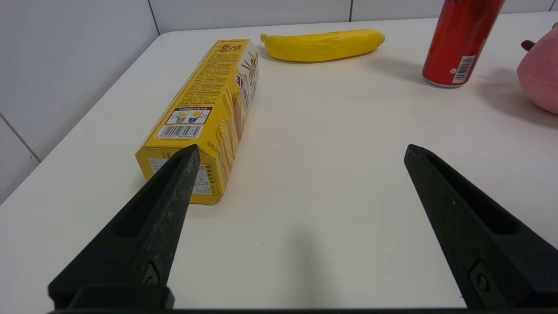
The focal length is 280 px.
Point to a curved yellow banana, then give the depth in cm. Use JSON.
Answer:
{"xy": [323, 44], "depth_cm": 41.1}

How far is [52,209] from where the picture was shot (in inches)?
9.41

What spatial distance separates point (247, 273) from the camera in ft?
0.619

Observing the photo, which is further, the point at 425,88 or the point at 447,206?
the point at 425,88

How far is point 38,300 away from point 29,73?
23.4cm

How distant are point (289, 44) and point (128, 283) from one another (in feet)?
1.336

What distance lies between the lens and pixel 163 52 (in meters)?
0.508

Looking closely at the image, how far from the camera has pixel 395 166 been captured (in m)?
0.255

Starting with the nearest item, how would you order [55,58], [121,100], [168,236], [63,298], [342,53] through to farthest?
[63,298] < [168,236] < [55,58] < [121,100] < [342,53]

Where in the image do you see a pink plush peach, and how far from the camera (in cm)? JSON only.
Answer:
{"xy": [540, 74], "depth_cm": 28.1}

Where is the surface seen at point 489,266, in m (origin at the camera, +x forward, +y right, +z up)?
(0.074, 0.056, -0.028)

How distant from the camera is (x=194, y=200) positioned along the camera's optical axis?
22.9 cm

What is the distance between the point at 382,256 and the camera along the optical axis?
0.629 feet

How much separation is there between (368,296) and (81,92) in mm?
407

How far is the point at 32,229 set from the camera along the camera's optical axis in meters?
0.224

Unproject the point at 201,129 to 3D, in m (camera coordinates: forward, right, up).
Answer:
(0.205, -0.056, 0.021)

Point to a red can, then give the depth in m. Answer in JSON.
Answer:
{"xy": [460, 41], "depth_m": 0.318}

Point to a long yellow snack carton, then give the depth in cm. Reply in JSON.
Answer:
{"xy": [209, 113], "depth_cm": 22.0}

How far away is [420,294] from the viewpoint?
172mm

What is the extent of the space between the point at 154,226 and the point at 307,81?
0.341 m

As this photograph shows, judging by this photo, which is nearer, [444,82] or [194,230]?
[194,230]
